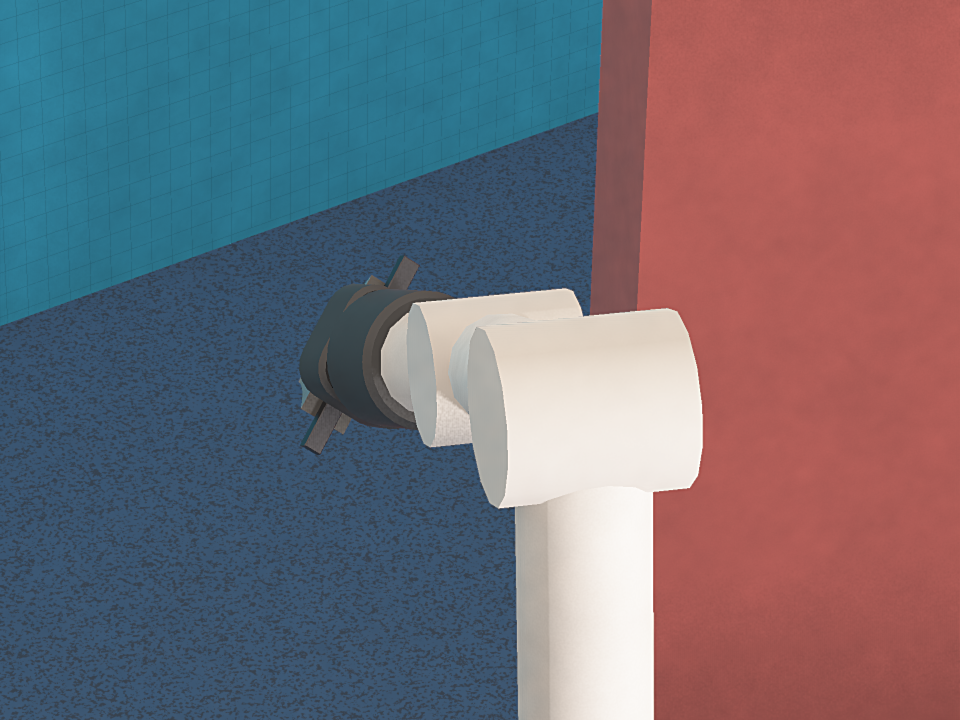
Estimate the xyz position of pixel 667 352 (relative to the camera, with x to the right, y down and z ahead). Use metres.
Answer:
(0.063, -0.003, 1.368)

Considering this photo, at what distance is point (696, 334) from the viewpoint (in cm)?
256.0

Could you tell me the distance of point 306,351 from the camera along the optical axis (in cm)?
185.2

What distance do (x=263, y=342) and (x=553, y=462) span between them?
2.72 meters

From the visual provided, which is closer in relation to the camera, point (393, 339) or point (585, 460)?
point (585, 460)

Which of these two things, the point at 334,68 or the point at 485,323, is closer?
the point at 485,323

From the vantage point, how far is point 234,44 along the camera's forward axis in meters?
4.12

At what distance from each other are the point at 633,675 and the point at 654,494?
1.21 meters

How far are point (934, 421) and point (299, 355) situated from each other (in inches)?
58.75

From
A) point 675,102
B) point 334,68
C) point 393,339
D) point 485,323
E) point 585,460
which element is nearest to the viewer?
point 585,460

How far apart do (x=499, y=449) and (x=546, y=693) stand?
3.75 inches

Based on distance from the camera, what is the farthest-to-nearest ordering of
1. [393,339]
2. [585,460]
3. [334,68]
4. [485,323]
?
[334,68], [393,339], [485,323], [585,460]

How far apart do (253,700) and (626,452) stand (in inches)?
87.10

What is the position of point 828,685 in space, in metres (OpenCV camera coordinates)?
(0.233, 0.218, 2.725)

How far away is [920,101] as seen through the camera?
2503 millimetres

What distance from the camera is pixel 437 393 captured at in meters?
1.71

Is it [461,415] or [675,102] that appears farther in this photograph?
[675,102]

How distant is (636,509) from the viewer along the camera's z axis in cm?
138.4

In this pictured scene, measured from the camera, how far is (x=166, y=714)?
3.53m

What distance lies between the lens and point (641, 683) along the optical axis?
1411mm

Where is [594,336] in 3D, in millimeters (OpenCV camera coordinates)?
(39, -8, 1370)

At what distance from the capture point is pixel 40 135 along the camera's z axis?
13.149ft

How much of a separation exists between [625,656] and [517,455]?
9.2 centimetres
